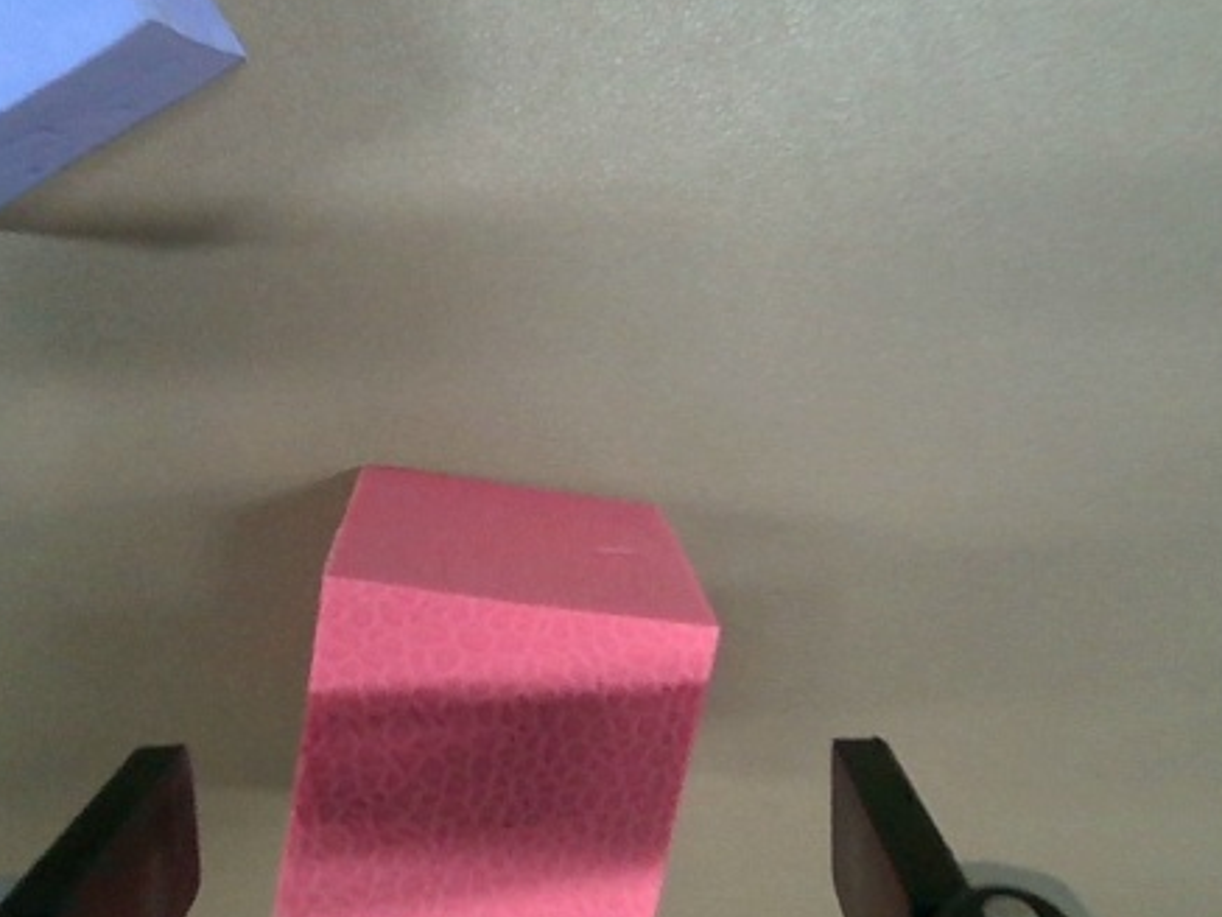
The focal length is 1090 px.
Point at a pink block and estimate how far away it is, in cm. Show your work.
Position in the image: (515, 638)
Opposite edges: (312, 692), (689, 748)
Apparent size = √((689 − 312)² + (748 − 692)²) = 381 px
Real size ≈ 5.8 cm
Distance = focal length × real size ÷ apparent size = 1090 × 5.8 ÷ 381 = 16.6 cm
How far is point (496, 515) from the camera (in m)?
0.201
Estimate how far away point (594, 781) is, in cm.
16.7
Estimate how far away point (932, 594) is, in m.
0.231
